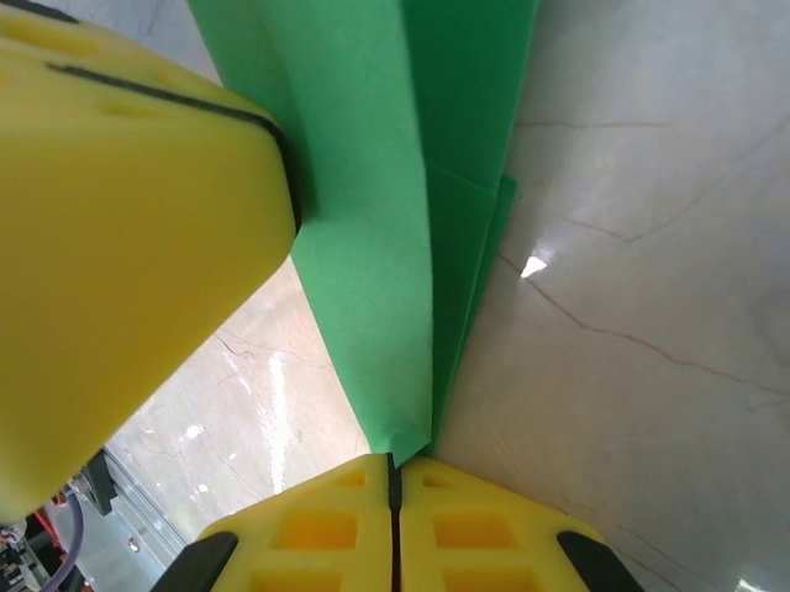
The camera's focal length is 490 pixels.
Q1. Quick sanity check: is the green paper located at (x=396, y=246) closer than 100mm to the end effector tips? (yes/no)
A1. yes

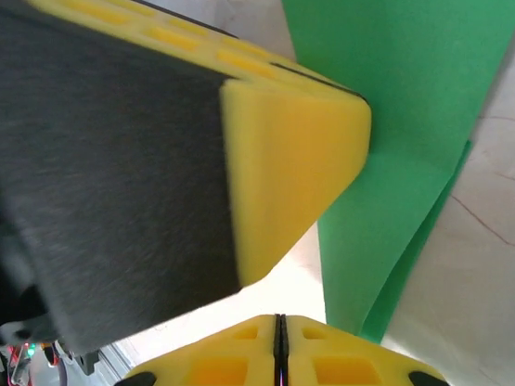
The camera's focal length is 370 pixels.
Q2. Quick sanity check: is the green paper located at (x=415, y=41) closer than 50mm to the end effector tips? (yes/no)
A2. no

